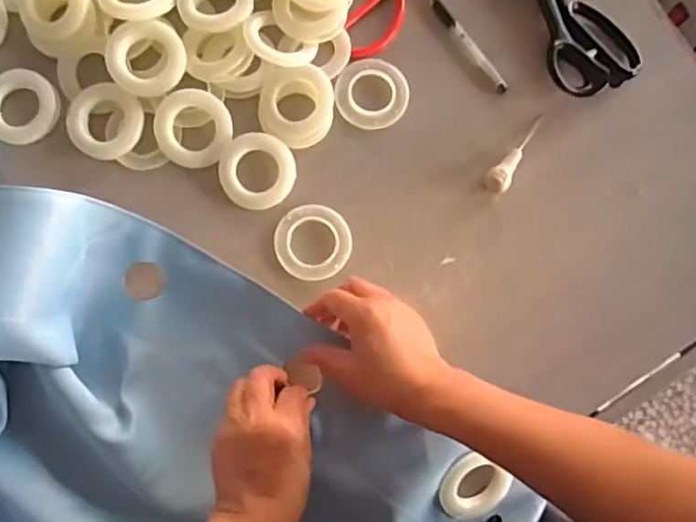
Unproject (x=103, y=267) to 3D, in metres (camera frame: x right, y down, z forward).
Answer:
(-0.219, 0.006, 0.528)

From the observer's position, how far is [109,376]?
1.730 ft

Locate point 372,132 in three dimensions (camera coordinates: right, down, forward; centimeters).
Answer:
(2.4, -12.3, 57.5)

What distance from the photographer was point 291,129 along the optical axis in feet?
1.82

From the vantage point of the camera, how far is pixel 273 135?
55.5 cm

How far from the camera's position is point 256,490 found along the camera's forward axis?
16.69 inches

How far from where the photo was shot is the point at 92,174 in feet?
1.86

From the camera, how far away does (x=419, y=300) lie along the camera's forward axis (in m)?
0.55

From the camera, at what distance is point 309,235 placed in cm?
54.9

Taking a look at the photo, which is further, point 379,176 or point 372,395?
point 379,176

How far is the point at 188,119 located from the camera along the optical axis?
56.2 centimetres

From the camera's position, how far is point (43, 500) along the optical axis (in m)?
0.47

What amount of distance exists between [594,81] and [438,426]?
37.2cm

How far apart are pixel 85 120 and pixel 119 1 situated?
0.378 feet

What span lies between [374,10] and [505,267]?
0.920ft

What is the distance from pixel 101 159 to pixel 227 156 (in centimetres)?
11.9

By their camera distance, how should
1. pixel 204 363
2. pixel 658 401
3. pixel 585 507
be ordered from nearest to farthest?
pixel 585 507 < pixel 204 363 < pixel 658 401

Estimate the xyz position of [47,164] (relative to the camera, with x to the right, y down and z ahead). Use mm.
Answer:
(-288, -92, 568)

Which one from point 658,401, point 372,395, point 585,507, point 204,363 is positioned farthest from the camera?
point 658,401

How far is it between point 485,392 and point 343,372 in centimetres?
11.0

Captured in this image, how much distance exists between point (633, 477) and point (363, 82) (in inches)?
16.04

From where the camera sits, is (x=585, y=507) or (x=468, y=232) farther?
(x=468, y=232)

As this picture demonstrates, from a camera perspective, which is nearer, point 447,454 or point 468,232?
point 447,454
